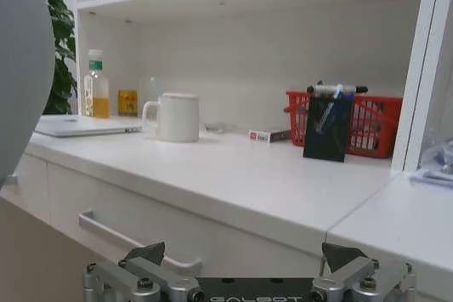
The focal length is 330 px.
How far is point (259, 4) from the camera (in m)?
0.827
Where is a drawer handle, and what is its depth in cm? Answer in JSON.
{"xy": [184, 268], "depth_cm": 36.4}
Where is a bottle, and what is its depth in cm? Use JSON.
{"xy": [97, 106], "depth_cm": 101.5}
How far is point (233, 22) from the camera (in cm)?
96.0
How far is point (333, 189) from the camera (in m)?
0.405
